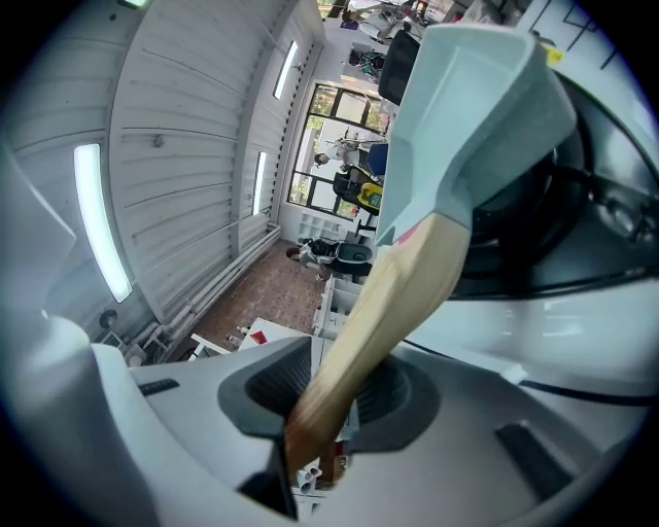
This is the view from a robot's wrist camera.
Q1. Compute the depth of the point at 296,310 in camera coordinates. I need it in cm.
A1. Approx. 266 centimetres

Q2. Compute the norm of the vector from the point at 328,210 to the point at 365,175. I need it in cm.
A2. Approx. 293 centimetres

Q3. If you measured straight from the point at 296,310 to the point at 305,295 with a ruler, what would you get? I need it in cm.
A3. Approx. 41 centimetres

